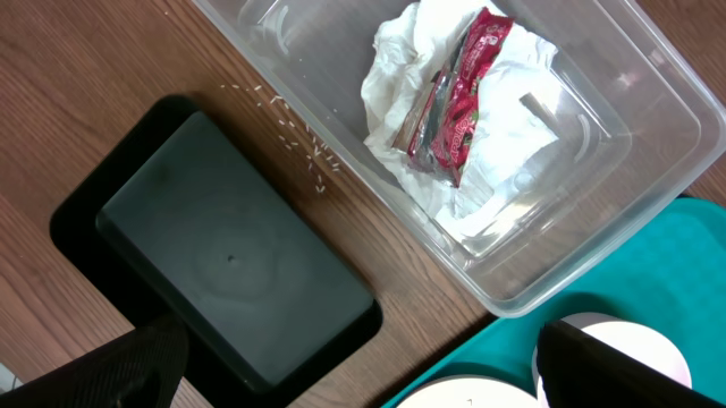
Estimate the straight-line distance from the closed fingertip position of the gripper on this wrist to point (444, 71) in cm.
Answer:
22.1

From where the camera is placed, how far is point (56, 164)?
36.1cm

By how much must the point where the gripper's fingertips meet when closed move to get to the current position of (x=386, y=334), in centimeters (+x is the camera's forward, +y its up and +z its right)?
(26.7, -9.4, 2.3)

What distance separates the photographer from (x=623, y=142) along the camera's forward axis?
31.4 cm

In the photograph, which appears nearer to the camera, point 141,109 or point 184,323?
point 141,109

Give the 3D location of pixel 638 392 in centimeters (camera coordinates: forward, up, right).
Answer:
(6.2, -3.2, 4.7)

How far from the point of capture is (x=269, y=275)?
361 millimetres

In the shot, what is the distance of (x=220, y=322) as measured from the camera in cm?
37.1

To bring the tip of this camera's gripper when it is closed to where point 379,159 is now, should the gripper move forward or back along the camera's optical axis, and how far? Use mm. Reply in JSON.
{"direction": "forward", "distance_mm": 181}

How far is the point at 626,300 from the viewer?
33.9cm

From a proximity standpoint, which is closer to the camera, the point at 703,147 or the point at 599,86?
the point at 703,147

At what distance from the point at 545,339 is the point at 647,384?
0.03 metres

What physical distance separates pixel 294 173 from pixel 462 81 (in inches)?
6.70

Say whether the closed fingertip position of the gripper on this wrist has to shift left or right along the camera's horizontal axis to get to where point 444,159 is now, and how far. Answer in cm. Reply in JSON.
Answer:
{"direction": "right", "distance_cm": 6.0}

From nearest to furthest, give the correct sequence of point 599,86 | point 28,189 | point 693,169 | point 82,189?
point 693,169
point 599,86
point 82,189
point 28,189

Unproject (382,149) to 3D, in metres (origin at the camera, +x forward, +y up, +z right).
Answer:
(0.274, 0.042, 0.014)

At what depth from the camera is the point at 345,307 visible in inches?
14.17

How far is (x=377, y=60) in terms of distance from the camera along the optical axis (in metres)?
0.30

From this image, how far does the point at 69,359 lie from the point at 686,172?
57.1 centimetres

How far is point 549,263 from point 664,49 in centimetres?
19.1

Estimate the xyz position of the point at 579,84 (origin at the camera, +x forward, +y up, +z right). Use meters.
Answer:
(0.309, 0.102, 0.182)

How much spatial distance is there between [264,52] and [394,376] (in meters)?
0.33

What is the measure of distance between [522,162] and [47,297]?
491 mm

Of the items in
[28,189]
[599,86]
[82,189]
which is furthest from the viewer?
[28,189]

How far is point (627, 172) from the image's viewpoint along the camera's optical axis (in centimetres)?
31.8

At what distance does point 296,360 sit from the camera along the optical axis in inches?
14.56

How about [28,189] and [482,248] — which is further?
[28,189]
